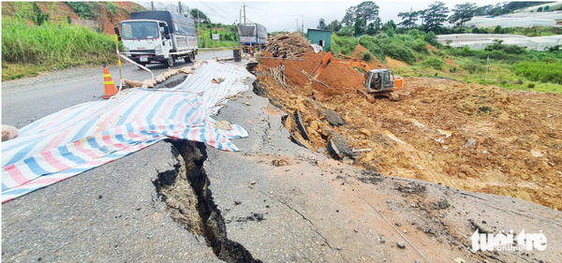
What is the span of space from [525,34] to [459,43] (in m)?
12.8

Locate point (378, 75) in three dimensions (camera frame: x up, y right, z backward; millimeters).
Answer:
(2522, 4393, -11023)

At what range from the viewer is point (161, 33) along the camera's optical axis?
454 inches

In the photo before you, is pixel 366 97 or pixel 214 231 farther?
pixel 366 97

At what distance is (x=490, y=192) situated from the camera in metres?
5.02

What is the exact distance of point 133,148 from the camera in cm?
329

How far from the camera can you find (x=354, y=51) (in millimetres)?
25453

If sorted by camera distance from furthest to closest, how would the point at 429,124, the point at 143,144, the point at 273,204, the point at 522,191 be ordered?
the point at 429,124 > the point at 522,191 > the point at 143,144 > the point at 273,204

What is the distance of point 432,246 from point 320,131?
4533mm

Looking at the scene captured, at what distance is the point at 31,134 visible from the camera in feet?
10.9

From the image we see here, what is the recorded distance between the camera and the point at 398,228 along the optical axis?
266 cm

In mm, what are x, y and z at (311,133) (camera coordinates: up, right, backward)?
(-51, 821, -6625)

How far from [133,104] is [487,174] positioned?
7647mm

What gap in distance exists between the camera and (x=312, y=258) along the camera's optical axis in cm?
211

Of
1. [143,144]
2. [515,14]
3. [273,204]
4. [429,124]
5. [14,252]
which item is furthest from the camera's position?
[515,14]

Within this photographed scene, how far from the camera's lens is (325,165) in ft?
13.2

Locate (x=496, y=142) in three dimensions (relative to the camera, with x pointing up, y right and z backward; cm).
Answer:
(-32, 623, -709)

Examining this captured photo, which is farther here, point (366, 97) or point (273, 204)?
point (366, 97)

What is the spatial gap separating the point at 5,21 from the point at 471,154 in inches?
766

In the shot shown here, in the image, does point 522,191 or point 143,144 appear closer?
point 143,144

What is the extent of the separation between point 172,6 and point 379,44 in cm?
2476

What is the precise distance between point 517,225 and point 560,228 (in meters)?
0.52

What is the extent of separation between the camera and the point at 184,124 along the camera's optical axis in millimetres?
4090
